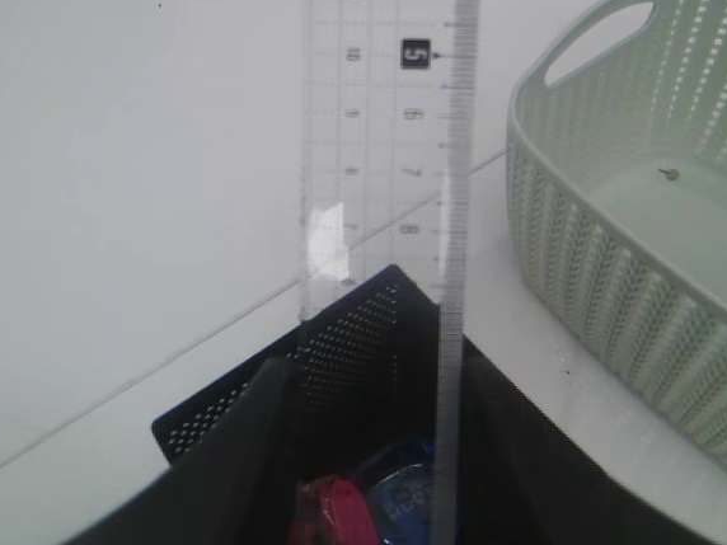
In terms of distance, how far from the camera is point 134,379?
0.888 feet

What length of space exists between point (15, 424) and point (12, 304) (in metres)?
0.063

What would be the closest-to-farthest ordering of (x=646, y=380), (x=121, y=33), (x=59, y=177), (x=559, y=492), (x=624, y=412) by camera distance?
(x=559, y=492), (x=646, y=380), (x=624, y=412), (x=59, y=177), (x=121, y=33)

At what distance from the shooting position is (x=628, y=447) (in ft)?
0.792

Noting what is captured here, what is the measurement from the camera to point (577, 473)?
81 millimetres

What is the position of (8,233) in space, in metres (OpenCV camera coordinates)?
(-0.181, -0.020, 0.321)

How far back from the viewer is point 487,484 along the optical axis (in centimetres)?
9.9

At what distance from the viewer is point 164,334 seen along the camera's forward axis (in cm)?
28.2

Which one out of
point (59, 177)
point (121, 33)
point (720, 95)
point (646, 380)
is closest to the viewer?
point (646, 380)

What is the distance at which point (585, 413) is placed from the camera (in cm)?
25.0

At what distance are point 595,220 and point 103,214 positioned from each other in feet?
0.804

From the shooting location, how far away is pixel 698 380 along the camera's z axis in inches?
7.87

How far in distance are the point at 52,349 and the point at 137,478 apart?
0.076 meters

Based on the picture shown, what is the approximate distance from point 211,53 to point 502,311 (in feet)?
0.838

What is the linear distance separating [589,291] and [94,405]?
202mm

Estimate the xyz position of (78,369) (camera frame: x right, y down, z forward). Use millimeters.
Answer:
(-123, 41, 275)

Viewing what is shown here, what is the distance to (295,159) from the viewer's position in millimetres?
341

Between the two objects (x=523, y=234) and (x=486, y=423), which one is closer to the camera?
(x=486, y=423)

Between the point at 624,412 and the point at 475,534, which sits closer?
the point at 475,534

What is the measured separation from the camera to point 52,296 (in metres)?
0.297

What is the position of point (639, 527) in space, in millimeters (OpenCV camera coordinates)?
(30, 27, 69)

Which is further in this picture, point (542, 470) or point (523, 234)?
point (523, 234)

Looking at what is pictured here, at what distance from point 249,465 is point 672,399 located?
18.5cm
